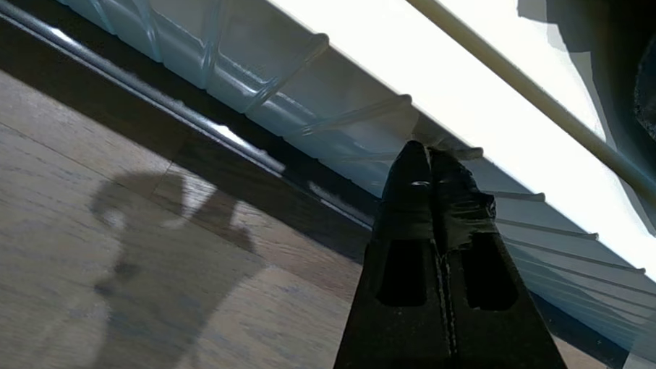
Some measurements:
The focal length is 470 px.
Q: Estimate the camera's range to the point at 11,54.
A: Roughly 46.2 centimetres from the viewpoint.
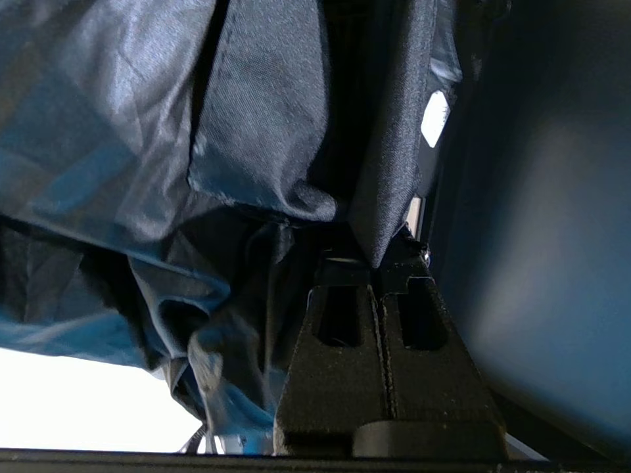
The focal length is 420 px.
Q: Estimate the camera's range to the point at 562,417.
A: Roughly 39.5 centimetres from the viewpoint.
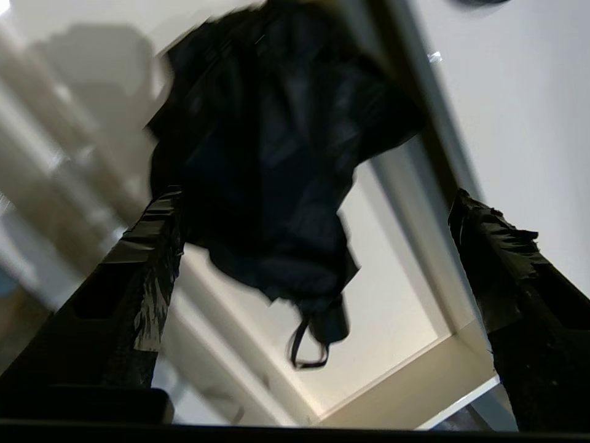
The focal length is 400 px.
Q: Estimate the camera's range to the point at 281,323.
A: Roughly 37.1 centimetres from the viewpoint.
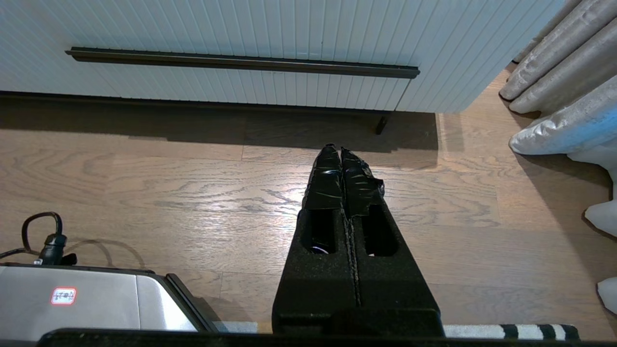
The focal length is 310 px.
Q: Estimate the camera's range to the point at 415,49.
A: Roughly 49.9 centimetres from the viewpoint.
